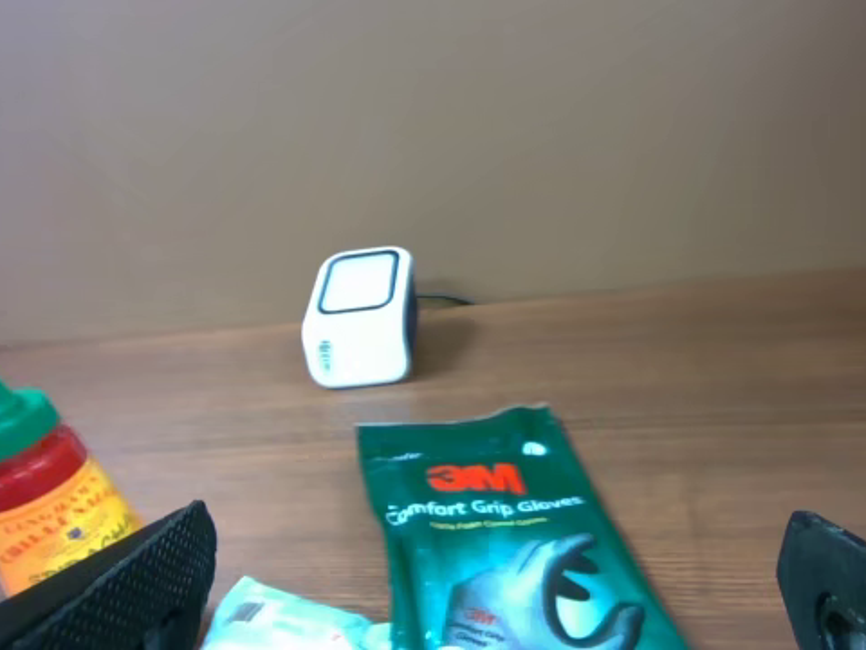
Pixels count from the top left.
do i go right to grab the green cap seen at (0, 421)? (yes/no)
No.

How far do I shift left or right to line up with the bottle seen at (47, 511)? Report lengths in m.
Left: 0.185 m.

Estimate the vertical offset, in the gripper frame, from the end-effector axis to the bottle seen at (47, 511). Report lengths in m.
Down: 0.097 m.

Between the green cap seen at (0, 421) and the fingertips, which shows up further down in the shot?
The fingertips.

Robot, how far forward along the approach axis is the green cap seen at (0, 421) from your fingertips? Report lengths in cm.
11.8 cm.

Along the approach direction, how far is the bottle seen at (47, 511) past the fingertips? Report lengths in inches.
4.3 in.

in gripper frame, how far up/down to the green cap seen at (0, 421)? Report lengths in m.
Down: 0.059 m.

